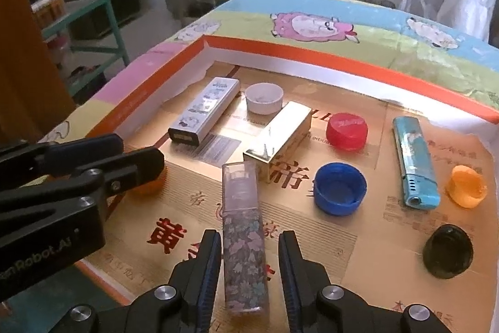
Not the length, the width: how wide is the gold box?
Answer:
about 2.3 centimetres
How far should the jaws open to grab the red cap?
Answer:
about 2.9 centimetres
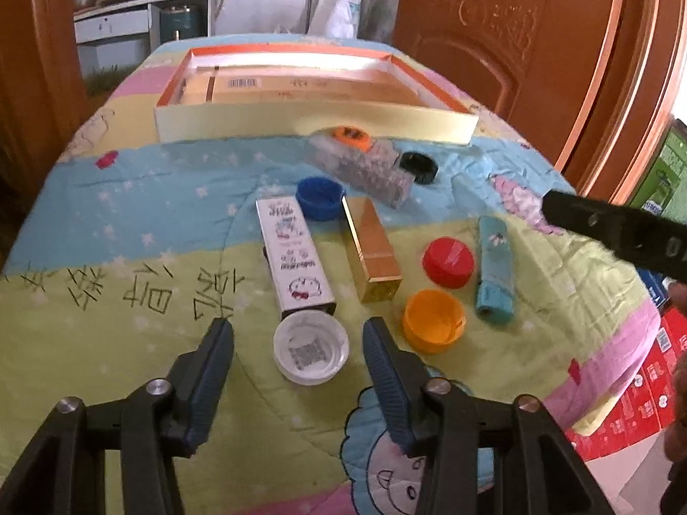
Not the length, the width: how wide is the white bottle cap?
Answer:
about 3.1 centimetres
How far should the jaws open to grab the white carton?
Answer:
about 2.4 centimetres
